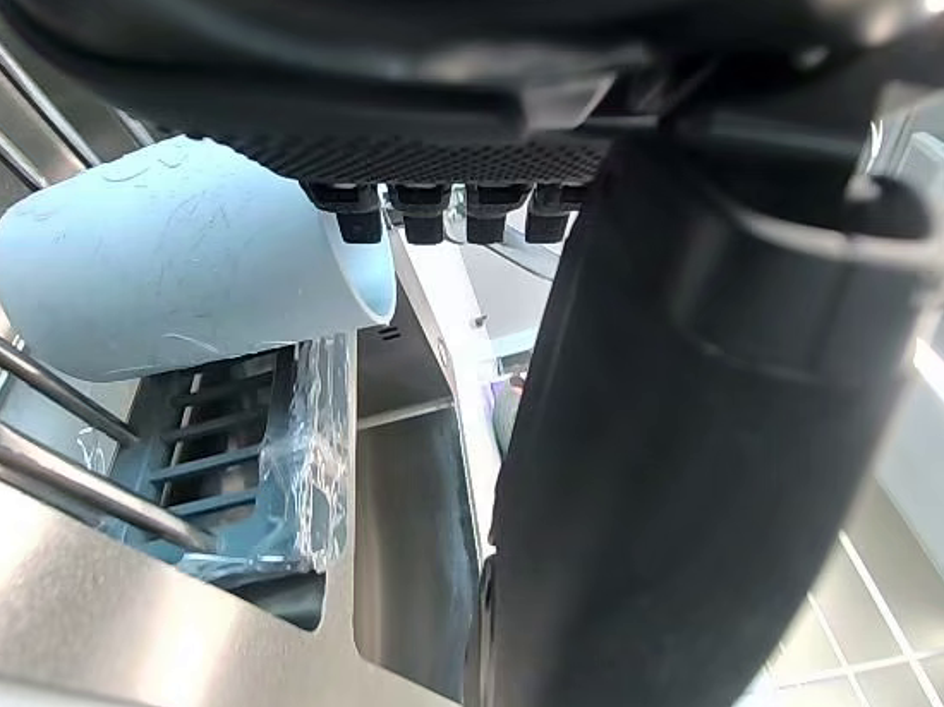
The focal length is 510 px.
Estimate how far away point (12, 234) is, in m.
0.156
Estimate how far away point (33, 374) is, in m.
0.170
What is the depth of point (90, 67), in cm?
4.9
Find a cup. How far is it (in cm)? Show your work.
Pixel: (165, 282)
Endpoints: (165, 142), (212, 361)
Span in the image = √((212 − 165)² + (361 − 142)²) = 224 px
True span ≈ 6.9 cm
Distance from the camera = focal length × true span / span in the image = 510 × 6.9 / 224 = 15.7 cm
